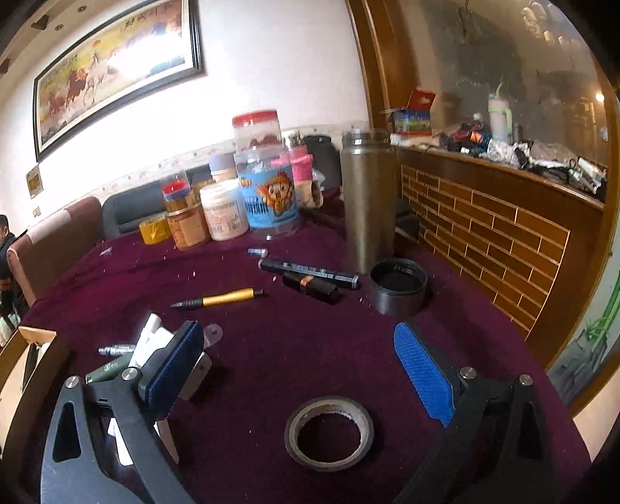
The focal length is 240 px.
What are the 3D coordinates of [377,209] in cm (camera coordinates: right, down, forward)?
(9.1, -5.2, 25.9)

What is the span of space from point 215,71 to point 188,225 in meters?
1.49

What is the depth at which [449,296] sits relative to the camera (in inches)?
8.34

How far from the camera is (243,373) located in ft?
0.63

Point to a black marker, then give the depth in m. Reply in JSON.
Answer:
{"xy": [310, 270], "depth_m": 0.298}

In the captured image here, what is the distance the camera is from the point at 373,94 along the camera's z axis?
122.3cm

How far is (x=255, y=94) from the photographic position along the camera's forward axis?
4.452 feet

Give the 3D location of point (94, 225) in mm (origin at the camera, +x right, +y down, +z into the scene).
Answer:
(-1545, -223, 1315)

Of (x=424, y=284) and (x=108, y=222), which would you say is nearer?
(x=424, y=284)

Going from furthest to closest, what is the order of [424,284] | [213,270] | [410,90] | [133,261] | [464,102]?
1. [410,90]
2. [464,102]
3. [133,261]
4. [213,270]
5. [424,284]

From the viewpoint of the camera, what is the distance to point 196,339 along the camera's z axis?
100mm

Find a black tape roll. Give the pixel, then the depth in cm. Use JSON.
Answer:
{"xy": [329, 430], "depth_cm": 13.5}

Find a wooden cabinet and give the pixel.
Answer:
[503,240]

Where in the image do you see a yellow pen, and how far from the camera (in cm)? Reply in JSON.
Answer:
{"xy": [220, 298], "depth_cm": 28.2}

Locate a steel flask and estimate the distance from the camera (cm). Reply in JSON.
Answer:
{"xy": [367, 201], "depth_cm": 25.8}

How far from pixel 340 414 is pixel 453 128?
1.25m

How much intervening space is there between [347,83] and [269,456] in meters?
1.93

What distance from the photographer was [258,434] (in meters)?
0.14

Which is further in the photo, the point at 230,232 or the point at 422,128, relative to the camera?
the point at 422,128

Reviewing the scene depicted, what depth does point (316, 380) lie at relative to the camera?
0.18m

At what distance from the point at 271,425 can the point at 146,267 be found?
15.91 inches

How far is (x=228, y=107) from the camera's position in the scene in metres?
1.37
